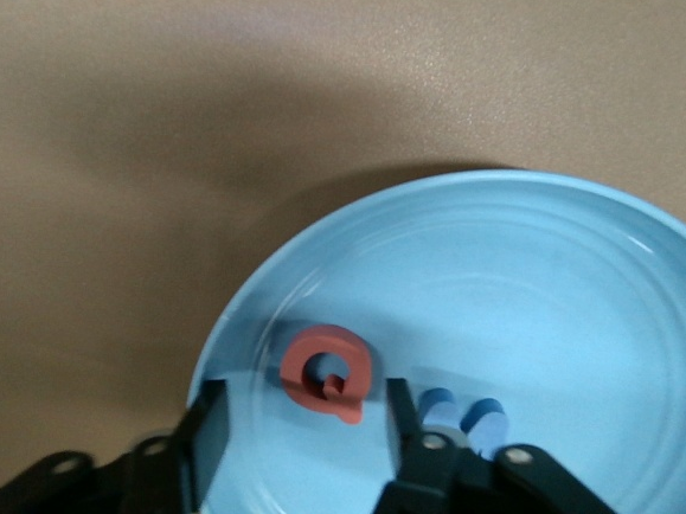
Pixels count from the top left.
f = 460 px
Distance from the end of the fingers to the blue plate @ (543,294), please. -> The gap is 3.6 in.
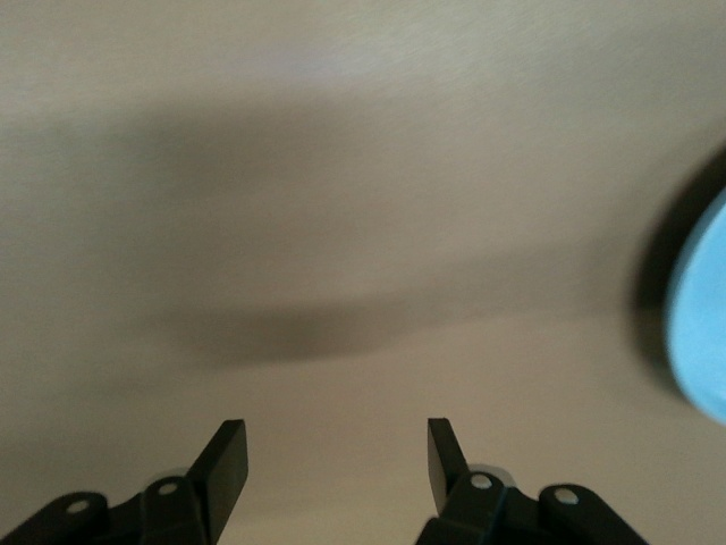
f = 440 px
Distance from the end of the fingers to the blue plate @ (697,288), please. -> The gap is 8.5 in.
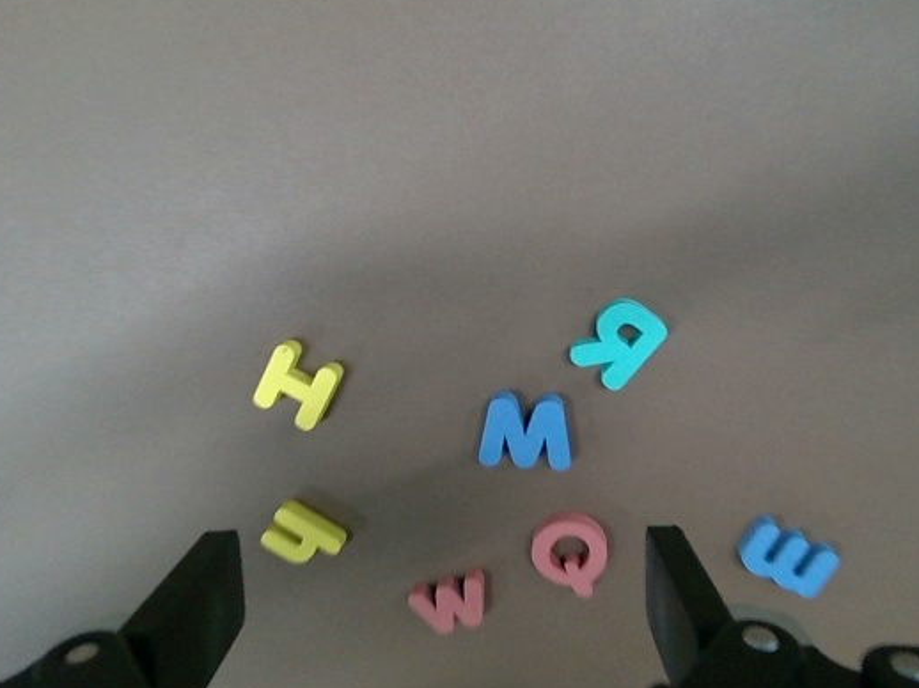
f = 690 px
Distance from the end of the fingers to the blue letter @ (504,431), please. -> The gap is 4.8 in.
